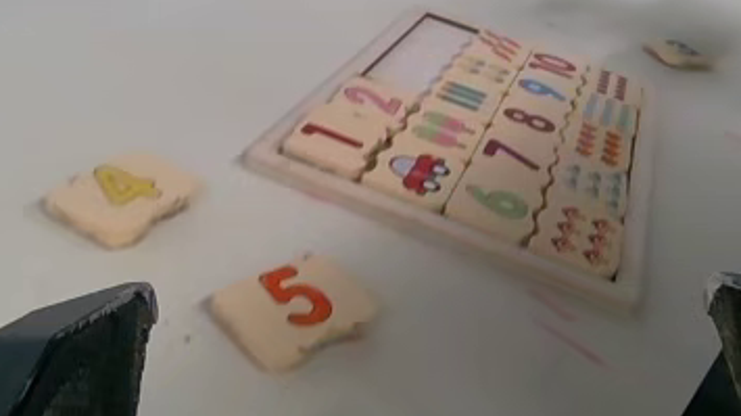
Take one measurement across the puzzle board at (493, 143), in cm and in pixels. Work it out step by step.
Physical size ~ 12.7 cm
Edge pixels: (329, 80), (648, 203)
Apparent size = sqrt((648 - 329)**2 + (203 - 80)**2) = 342 px
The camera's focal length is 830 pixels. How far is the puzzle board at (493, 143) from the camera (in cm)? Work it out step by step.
Distance = focal length * physical size / apparent size = 830 * 12.7 / 342 = 30.8 cm
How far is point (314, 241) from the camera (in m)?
0.232
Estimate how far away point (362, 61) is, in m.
0.348
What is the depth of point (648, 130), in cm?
35.6
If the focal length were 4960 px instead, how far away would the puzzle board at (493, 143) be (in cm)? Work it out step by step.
Distance = focal length * physical size / apparent size = 4960 * 12.7 / 342 = 184.2 cm
